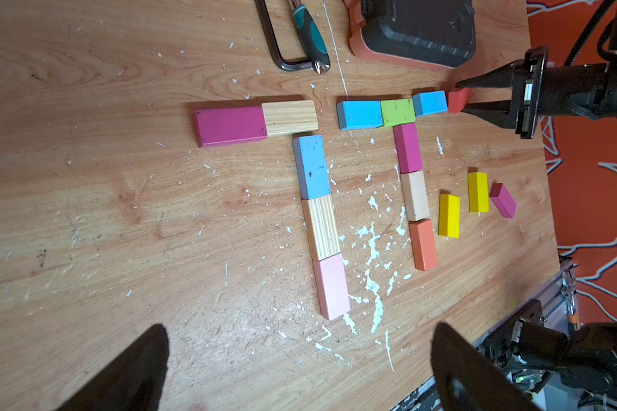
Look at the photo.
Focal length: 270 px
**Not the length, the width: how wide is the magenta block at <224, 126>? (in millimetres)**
Somewhere near 30 mm.

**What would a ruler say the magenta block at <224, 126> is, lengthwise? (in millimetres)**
60 mm end to end.

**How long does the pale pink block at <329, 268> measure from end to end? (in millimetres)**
It's about 61 mm long.

